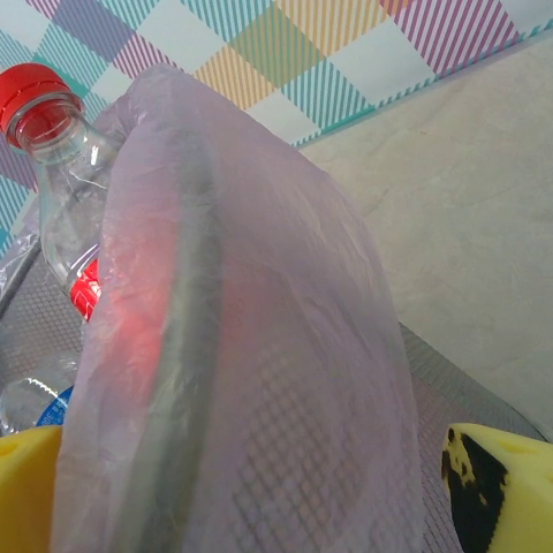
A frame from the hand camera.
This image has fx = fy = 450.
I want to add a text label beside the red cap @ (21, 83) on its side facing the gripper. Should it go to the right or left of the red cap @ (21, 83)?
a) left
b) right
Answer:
b) right
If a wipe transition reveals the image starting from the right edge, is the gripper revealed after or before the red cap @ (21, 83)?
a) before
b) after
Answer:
a) before
